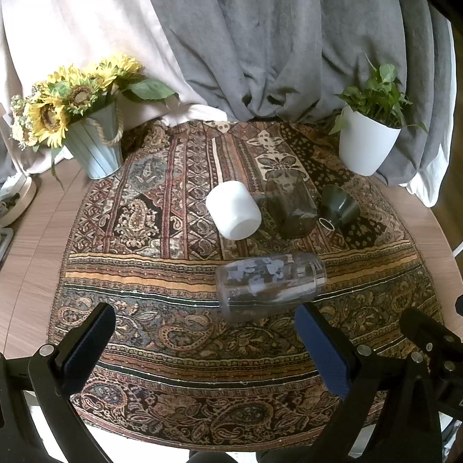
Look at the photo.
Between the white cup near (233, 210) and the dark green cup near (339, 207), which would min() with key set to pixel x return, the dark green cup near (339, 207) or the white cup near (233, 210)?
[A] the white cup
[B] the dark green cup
[A]
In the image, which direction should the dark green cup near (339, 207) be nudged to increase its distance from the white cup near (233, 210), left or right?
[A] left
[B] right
[B]
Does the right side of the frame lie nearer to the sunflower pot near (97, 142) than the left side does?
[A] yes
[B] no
[B]
